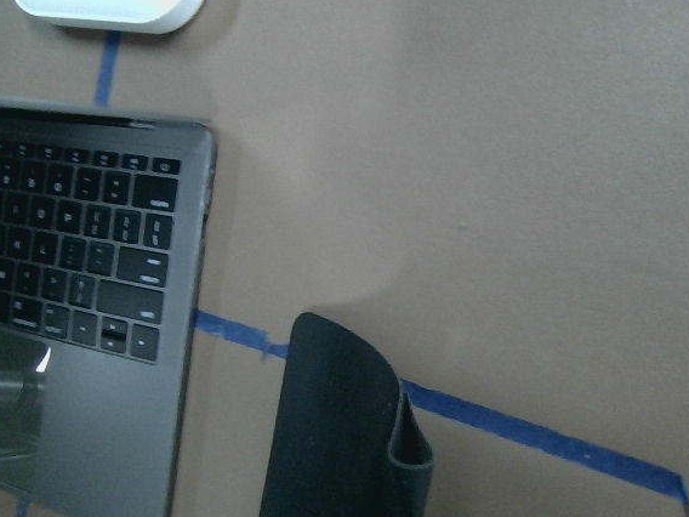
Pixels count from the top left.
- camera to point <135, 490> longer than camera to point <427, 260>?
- yep
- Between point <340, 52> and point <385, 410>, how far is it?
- 158 mm
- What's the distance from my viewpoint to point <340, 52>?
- 252 mm
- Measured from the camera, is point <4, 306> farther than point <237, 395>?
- yep
